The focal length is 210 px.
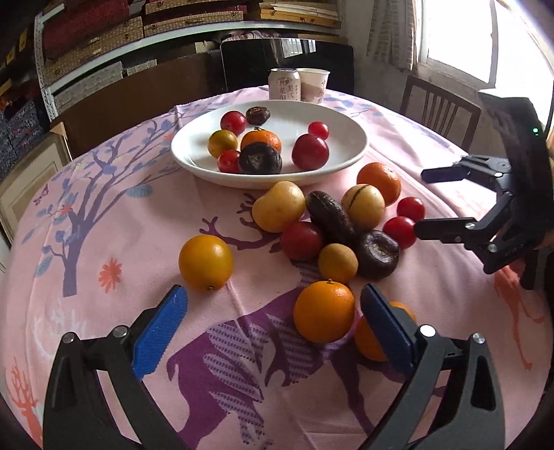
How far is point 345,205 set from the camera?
0.163 metres

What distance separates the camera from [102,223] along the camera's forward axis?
188 millimetres

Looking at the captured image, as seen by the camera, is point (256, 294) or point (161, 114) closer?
point (256, 294)

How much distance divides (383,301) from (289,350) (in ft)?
0.215

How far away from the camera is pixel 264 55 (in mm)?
851

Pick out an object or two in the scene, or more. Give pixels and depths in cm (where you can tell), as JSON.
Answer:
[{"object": "lone orange", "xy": [205, 262], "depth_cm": 12.4}, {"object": "white plate", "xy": [353, 138], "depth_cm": 25.4}, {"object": "small orange", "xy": [324, 311], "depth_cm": 10.3}, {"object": "paper cup", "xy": [314, 85], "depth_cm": 35.7}, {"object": "chair", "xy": [439, 107]}, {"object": "drink can", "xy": [284, 85], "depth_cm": 33.7}]

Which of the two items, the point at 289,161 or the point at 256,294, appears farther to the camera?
the point at 289,161

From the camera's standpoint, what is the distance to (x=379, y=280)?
0.145 m

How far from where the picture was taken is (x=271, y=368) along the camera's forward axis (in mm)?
109

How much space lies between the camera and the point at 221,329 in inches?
4.94

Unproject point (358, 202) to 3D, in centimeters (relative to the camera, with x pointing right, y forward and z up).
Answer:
(6.5, 15.3, 2.0)

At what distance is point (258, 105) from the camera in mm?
335

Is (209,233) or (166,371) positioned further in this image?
(209,233)

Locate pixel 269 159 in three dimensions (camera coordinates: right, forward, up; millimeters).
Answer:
(-4, 187, 63)

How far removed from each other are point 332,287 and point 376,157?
22.6cm

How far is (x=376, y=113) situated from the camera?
1.190 ft

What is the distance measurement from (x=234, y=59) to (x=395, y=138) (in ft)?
3.063

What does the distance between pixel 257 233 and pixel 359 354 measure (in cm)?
12.1
